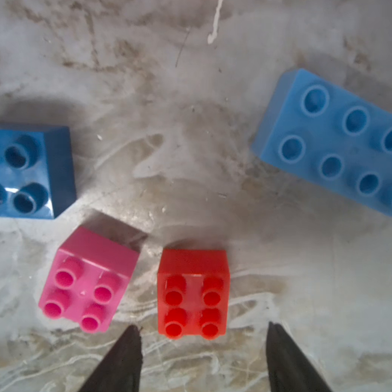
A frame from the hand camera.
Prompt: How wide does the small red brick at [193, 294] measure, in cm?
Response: About 3.1 centimeters.

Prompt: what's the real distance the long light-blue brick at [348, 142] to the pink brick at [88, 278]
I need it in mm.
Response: About 116 millimeters.

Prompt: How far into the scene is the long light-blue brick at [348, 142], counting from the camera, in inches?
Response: About 3.7 inches from the camera.

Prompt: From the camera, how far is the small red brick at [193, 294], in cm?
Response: 11.2 centimeters from the camera.

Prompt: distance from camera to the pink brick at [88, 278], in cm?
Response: Depth: 10.8 centimeters.

